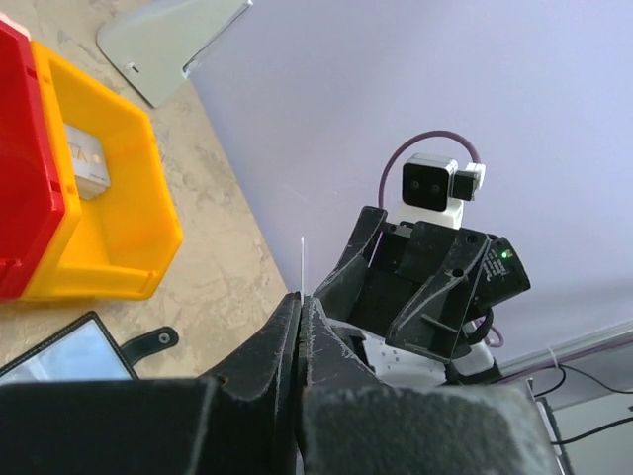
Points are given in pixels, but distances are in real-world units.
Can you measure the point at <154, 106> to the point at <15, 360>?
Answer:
I'd say 415 mm.
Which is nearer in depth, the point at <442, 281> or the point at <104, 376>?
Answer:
The point at <442, 281> is closer.
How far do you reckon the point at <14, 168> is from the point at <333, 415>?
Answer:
Around 295 mm.
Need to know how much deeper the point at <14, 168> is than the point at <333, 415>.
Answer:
By about 211 mm.
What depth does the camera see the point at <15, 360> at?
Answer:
Maybe 249 mm.
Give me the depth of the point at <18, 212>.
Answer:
Somewhere near 237 mm.
